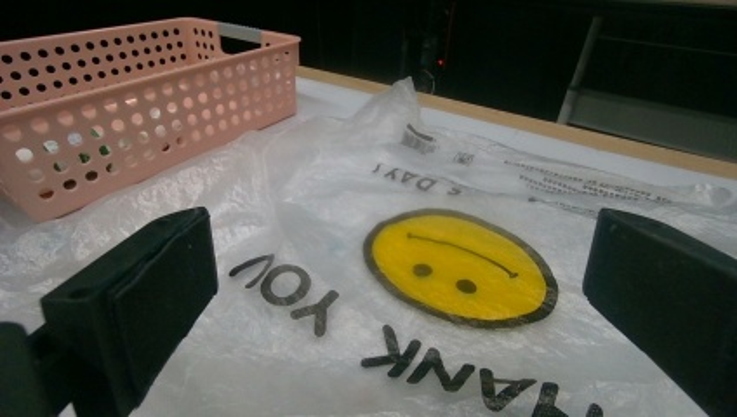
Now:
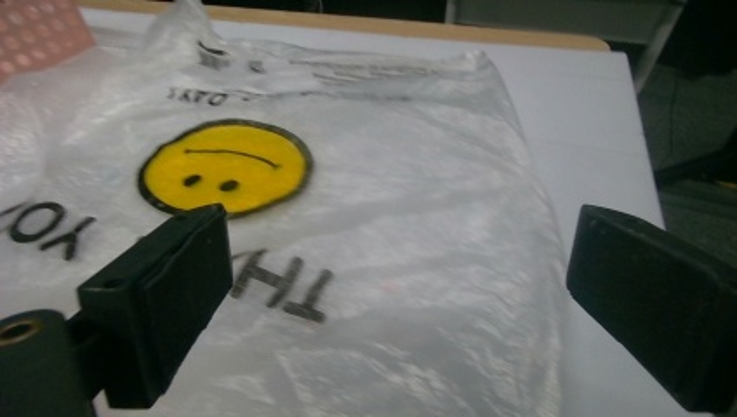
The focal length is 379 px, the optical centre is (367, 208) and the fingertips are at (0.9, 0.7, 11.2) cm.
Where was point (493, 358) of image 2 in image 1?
out of view
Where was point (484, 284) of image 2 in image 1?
out of view
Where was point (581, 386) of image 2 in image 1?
out of view
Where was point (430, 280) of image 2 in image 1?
out of view
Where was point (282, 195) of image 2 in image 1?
[530, 311]
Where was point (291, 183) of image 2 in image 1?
[536, 299]
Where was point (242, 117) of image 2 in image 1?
[462, 210]
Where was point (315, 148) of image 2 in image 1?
[551, 262]
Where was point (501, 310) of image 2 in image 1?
out of view
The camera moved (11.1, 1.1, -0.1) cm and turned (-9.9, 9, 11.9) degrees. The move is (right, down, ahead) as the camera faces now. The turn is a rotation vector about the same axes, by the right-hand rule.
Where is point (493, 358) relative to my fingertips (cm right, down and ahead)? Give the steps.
In image 1: out of view, so can't triangulate
Estimated depth ≈ 14.8 cm
Right of the camera = (x - centre x) × depth / focal length = (493 - 367) × 14.8 / 379 = 4.9 cm
Down from the camera = (y - centre y) × depth / focal length = (358 - 208) × 14.8 / 379 = 5.9 cm
From the fingertips = (right, down, depth) - fingertips = (4.9, 5.9, 14.8) - (0.9, 0.7, 11.2) = (4.0, 5.2, 3.6) cm
Between the fingers? no
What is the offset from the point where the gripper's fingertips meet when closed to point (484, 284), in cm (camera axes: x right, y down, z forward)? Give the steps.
In image 1: out of view, so can't triangulate
Estimated depth ≈ 17.1 cm
Right of the camera = (x - centre x) × depth / focal length = (484 - 367) × 17.1 / 379 = 5.3 cm
Down from the camera = (y - centre y) × depth / focal length = (284 - 208) × 17.1 / 379 = 3.4 cm
From the fingertips = (right, down, depth) - fingertips = (5.3, 3.4, 17.1) - (0.9, 0.7, 11.2) = (4.4, 2.7, 5.9) cm
Between the fingers? no
